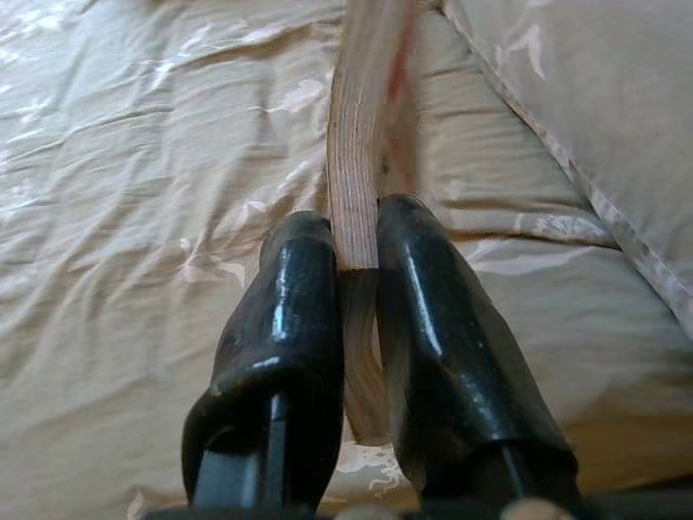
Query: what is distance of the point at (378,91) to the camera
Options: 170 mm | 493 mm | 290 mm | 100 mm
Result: 100 mm
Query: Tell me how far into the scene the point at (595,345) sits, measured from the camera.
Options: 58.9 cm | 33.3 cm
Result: 33.3 cm
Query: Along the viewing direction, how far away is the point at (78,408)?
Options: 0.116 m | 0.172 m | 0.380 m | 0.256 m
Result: 0.380 m
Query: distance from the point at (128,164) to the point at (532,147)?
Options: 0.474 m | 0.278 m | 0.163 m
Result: 0.474 m
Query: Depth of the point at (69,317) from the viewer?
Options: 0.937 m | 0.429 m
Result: 0.429 m
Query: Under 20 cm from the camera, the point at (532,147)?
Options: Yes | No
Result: No
